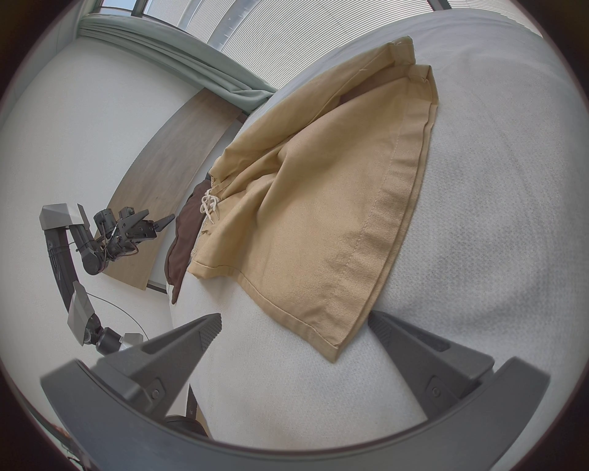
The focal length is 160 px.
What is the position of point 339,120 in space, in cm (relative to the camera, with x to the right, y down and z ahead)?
(3.9, -9.9, 11.7)

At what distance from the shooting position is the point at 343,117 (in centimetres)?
11.4

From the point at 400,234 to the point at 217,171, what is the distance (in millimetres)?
336

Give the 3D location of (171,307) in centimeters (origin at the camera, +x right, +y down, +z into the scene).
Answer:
(-42.2, 24.7, 43.9)

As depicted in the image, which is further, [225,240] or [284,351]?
[225,240]

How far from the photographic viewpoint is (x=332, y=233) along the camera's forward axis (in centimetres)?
10.1

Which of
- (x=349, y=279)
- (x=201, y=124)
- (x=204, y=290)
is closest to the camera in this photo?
(x=349, y=279)

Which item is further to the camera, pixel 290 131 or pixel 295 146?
pixel 290 131

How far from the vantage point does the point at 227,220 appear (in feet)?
0.54

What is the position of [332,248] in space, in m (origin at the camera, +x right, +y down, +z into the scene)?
(0.025, 0.008, 0.097)

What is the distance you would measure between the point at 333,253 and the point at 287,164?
93 mm

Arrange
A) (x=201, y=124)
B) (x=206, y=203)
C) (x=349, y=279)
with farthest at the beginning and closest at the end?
1. (x=201, y=124)
2. (x=206, y=203)
3. (x=349, y=279)

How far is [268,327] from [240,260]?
8.7 cm

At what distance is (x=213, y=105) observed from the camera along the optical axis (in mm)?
949

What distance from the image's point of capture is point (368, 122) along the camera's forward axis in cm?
10.4

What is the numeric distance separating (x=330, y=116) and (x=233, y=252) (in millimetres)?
170

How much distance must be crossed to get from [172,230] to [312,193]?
0.99m

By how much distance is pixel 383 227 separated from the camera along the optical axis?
0.258 feet

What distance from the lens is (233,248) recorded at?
17.3cm

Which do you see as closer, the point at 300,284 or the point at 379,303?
the point at 379,303

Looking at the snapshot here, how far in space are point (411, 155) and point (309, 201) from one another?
3.18 inches

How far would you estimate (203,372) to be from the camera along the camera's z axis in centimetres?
15.1

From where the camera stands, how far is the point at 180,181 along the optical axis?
0.83 m
